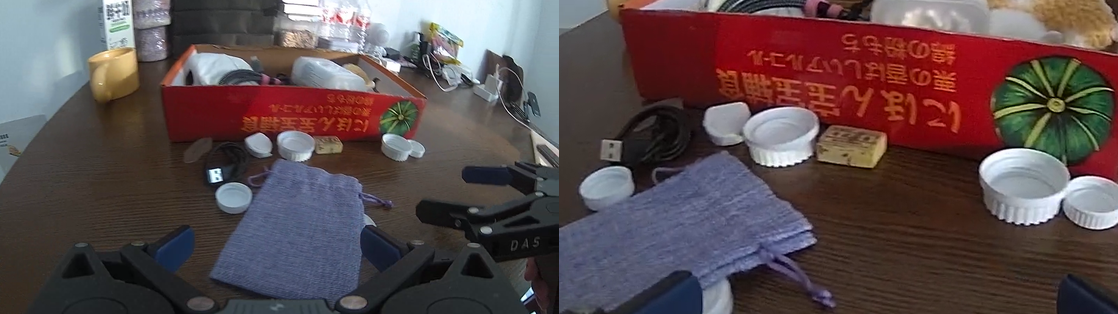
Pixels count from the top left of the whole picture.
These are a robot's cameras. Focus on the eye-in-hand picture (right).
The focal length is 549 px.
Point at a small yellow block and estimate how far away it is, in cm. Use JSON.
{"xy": [850, 146], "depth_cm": 28.4}
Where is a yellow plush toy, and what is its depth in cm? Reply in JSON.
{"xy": [1056, 4], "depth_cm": 34.3}
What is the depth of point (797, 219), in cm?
23.5
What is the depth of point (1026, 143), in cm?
26.3
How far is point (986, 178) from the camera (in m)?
0.249
